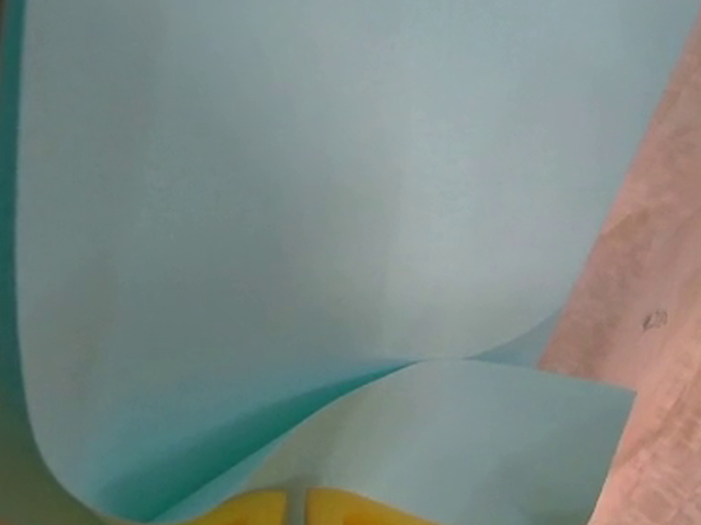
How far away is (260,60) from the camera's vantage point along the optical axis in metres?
0.060

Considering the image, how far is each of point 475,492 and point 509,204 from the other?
0.054m

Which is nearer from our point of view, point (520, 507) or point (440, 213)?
point (440, 213)

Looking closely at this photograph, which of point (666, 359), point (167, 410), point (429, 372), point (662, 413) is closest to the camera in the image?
point (167, 410)

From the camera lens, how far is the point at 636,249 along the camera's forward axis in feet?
0.491

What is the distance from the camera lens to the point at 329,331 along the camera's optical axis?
0.274 ft

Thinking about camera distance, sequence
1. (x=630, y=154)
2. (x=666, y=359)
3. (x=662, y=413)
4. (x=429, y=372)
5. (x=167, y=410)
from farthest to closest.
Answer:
(x=662, y=413) > (x=666, y=359) > (x=630, y=154) > (x=429, y=372) > (x=167, y=410)

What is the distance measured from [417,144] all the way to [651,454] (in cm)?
20.5

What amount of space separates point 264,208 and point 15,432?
0.094 feet

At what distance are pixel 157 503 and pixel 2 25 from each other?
0.166 feet

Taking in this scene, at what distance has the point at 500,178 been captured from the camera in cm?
9.6

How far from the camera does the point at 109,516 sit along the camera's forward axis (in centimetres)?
7.0

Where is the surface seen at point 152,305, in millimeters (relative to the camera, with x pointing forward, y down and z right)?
(63, 4, -17)

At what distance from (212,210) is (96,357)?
0.052 feet

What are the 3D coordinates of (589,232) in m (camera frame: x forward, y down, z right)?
(0.125, -0.005, 0.039)

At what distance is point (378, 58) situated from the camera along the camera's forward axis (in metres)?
0.070

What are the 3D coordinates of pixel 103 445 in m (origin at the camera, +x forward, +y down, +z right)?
(0.066, 0.017, -0.023)

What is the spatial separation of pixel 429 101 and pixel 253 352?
0.032 meters

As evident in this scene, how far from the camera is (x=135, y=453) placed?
0.069 meters

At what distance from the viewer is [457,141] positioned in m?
0.085

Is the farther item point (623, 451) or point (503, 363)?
point (623, 451)

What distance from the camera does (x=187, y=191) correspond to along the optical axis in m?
0.060

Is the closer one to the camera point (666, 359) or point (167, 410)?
point (167, 410)
